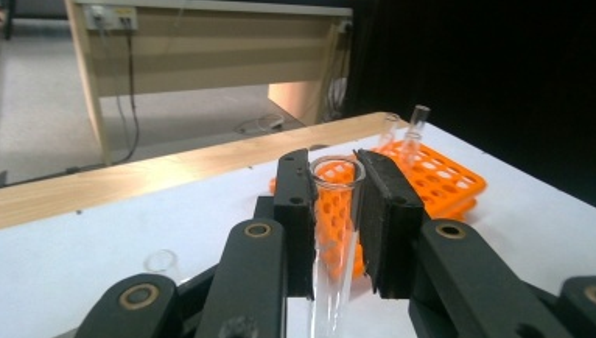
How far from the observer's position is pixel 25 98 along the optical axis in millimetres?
2016

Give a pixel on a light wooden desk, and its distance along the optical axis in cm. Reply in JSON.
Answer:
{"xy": [203, 41], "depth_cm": 147.7}

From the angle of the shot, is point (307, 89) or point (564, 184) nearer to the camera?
point (564, 184)

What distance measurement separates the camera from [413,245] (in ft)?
0.259

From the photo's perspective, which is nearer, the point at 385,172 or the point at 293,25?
the point at 385,172

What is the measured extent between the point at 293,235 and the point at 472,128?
1317mm

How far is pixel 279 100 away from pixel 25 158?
4.760 ft

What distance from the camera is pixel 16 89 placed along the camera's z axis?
6.916ft

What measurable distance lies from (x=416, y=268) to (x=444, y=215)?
12.92 inches

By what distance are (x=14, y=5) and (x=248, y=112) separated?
2576 mm

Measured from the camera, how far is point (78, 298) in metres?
0.262

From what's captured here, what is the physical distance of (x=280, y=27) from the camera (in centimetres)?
163.4

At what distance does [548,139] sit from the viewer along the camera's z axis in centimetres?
101.6

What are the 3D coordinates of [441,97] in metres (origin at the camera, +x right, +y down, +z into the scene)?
(0.557, -0.278, 1.312)

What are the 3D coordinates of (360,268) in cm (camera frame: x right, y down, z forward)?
(5.6, 8.9, 30.1)

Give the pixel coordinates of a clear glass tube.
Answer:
(335, 221)

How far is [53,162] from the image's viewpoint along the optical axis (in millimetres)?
1513

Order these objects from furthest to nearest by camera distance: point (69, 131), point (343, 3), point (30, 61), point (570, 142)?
point (30, 61) > point (69, 131) > point (343, 3) > point (570, 142)

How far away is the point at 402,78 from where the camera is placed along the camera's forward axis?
1.447m
